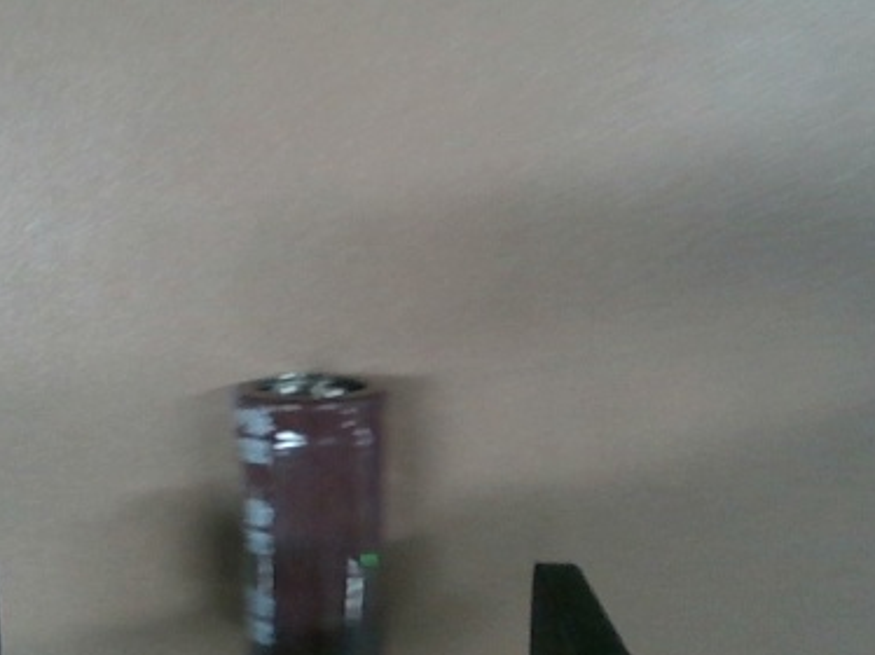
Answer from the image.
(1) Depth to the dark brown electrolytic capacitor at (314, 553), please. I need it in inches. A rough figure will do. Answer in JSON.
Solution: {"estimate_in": 6}
